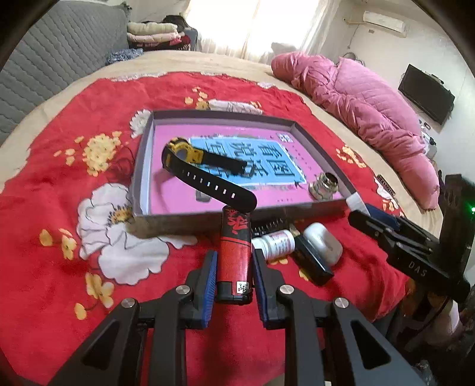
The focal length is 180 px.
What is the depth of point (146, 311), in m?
0.07
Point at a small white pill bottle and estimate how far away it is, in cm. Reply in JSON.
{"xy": [275, 243], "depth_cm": 17.6}
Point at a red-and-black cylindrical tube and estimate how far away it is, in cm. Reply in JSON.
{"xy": [233, 252], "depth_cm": 11.6}
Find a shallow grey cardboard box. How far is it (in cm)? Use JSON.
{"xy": [142, 166], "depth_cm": 19.4}
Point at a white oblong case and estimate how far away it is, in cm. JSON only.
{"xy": [323, 243], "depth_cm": 19.7}
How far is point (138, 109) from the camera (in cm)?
29.5
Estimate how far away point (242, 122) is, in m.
0.33
